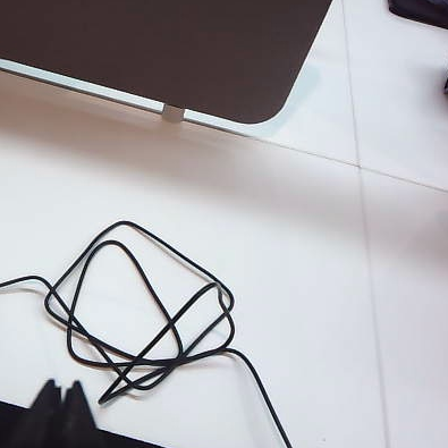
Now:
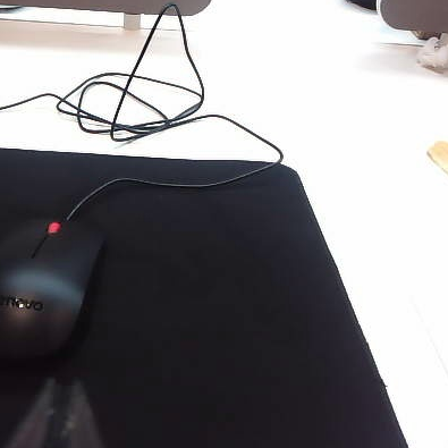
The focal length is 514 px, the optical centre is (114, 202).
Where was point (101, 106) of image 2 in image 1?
[105, 297]
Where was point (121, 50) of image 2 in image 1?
[152, 171]
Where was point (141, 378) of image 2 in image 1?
out of view
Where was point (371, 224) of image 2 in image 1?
out of view
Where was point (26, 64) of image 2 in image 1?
[29, 184]
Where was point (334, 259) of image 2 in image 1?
out of view
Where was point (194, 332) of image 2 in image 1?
out of view
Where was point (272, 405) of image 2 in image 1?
out of view
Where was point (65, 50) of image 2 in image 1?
[82, 159]
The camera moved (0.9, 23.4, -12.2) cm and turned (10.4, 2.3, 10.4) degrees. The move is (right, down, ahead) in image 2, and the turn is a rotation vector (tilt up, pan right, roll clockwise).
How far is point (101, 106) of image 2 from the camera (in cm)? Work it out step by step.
In image 1: (105, 297)
Lens distortion: small
Without the rotation = (105, 297) rotated by (-10.4, -2.3, -10.4) degrees = (110, 400)
Disparity in y = 400 − 106 = 294 px
Pixels from centre = 400 − 202 = 198 px
Depth = (focal length × move down − pixels from centre × move ahead) ÷ disparity = (514 × 23.4 − 198 × (-12.2)) ÷ 294 = (12027.6 − (-2415.6)) ÷ 294 = 14443.2 ÷ 294 = 49.1 cm
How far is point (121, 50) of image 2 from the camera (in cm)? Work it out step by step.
In image 1: (152, 171)
Lens distortion: small
Without the rotation = (152, 171) rotated by (-10.4, -2.3, -10.4) degrees = (134, 260)
Disparity in y = 260 − 50 = 210 px
Pixels from centre = 260 − 202 = 58 px
Depth = (focal length × move down − pixels from centre × move ahead) ÷ disparity = (514 × 23.4 − 58 × (-12.2)) ÷ 210 = (12027.6 − (-707.6)) ÷ 210 = 12735.2 ÷ 210 = 60.6 cm
